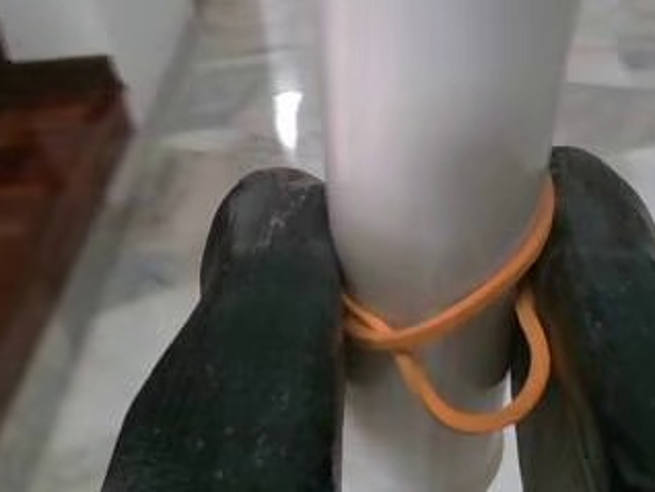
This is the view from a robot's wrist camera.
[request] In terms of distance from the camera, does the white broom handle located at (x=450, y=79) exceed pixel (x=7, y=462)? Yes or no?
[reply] No.
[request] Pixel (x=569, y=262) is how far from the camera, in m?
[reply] About 0.075 meters.
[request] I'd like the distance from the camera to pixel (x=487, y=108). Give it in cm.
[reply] About 6.8 centimeters.
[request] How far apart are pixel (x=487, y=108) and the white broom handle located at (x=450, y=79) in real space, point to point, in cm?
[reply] About 0.4 centimeters.
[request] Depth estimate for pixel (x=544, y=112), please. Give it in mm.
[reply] About 77 millimeters.
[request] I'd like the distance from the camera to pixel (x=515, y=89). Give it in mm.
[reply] About 70 millimeters.
